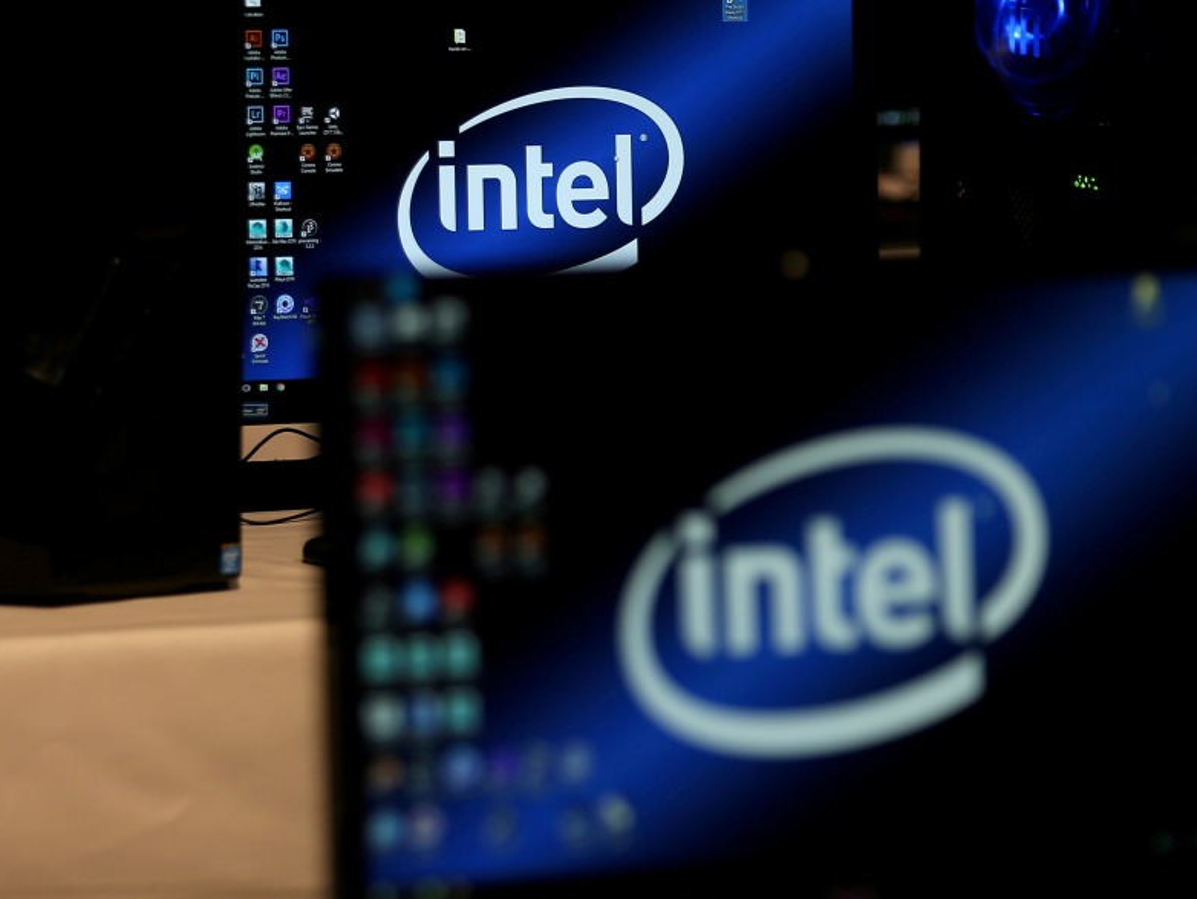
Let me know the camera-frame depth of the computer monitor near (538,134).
86.5 in
